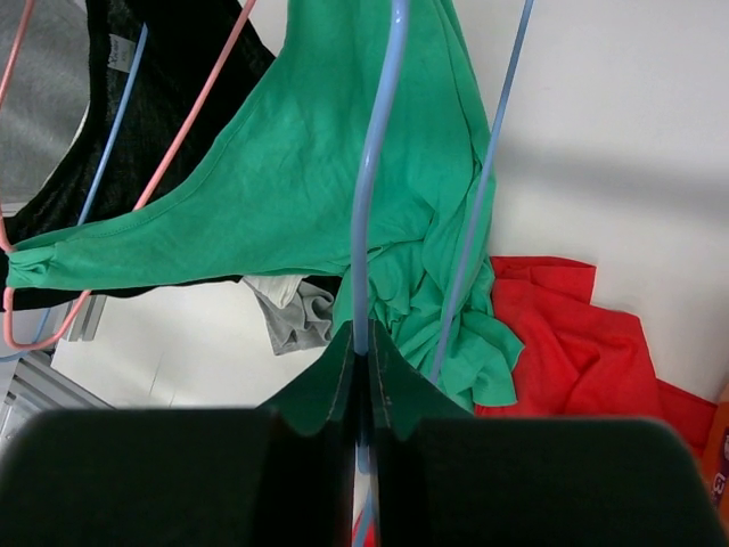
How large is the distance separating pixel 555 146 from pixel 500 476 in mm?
505

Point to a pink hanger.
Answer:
[195, 114]

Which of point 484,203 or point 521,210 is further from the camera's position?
point 521,210

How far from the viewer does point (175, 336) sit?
0.620 m

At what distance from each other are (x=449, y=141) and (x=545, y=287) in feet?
0.597

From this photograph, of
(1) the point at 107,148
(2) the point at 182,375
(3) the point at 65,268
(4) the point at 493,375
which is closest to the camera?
(3) the point at 65,268

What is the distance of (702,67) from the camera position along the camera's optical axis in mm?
432

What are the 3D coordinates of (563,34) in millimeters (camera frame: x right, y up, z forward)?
(216, 268, 482)

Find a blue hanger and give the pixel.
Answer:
(362, 194)

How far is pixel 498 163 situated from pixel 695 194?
189 mm

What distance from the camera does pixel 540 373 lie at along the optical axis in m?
0.425

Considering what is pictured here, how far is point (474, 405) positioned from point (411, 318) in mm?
109

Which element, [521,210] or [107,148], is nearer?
[107,148]

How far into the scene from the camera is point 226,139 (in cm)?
31.8

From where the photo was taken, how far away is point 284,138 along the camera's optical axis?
0.342 meters

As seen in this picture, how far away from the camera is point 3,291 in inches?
10.35

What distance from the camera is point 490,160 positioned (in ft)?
1.198

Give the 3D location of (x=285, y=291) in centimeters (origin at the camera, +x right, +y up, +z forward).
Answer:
(-8.9, -1.3, 49.1)

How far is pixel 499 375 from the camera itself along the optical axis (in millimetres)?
421
